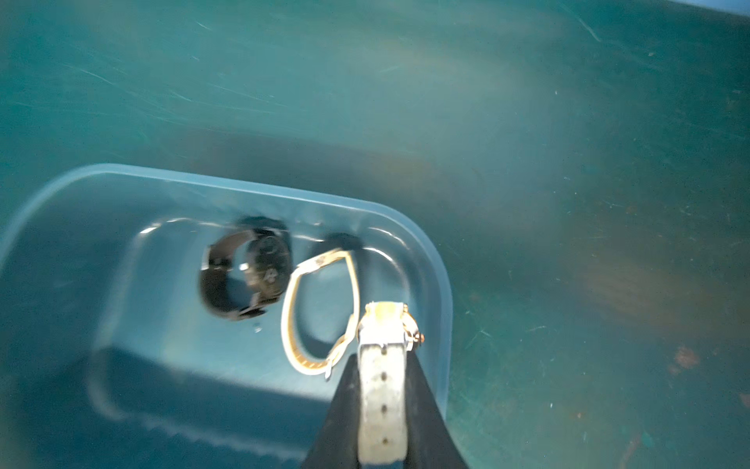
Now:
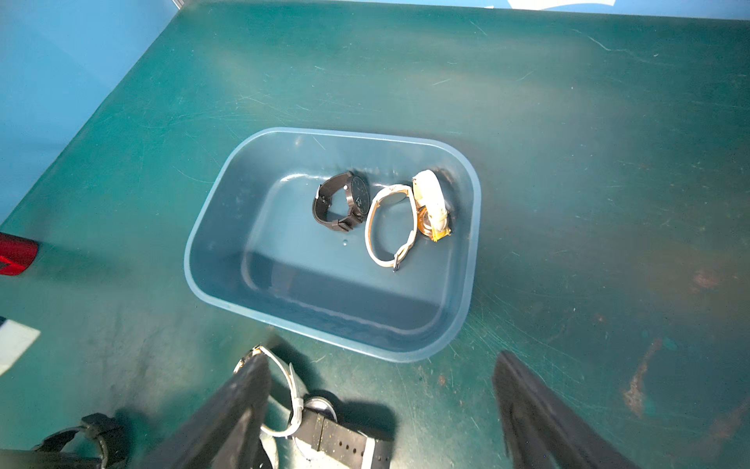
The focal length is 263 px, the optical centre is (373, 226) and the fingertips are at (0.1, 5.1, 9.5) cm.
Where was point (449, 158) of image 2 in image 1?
[402, 231]
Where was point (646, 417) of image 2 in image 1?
out of view
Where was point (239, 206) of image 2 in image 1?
[64, 293]
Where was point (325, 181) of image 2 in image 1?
[217, 238]
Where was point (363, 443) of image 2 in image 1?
out of view
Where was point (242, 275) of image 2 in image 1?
[93, 397]
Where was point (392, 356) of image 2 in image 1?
out of view
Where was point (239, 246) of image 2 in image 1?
[79, 349]
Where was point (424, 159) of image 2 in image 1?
[367, 220]
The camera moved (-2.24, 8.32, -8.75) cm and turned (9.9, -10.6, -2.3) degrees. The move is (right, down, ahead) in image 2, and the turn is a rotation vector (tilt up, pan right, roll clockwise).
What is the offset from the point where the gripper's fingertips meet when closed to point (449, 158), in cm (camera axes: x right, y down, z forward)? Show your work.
Same point in image 1: (402, 231)
Lens distortion: small
Without the rotation = (402, 231) rotated by (-9.9, 10.6, 2.3) degrees = (453, 281)
Shift in y = 281 - 158 = 123 px
Pixels from centre = 281 - 226 = 55 px
Depth = (focal length * move down - pixels from centre * move ahead) / shift = (263 * 8.32 - 55 * (-8.75)) / 123 = (2188.16 - (-481.25)) / 123 = 2669.41 / 123 = 21.7 cm
Right of the camera: about 6.3 cm
Down from the camera: about -5.2 cm
From the fingertips = (right, down, depth) - fingertips = (6.3, -5.2, 21.7) - (0.1, 5.1, 9.5) = (6.2, -10.3, 12.2) cm
Between the fingers? no
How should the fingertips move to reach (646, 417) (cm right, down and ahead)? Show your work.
Same point in image 1: out of view, so can't triangulate
Depth: about 18.8 cm
Right of the camera: about 19.6 cm
Down from the camera: about 12.8 cm
From the fingertips = (right, down, depth) - fingertips = (19.6, 12.8, 18.8) - (0.1, 5.1, 9.5) = (19.5, 7.7, 9.3) cm
Between the fingers? no
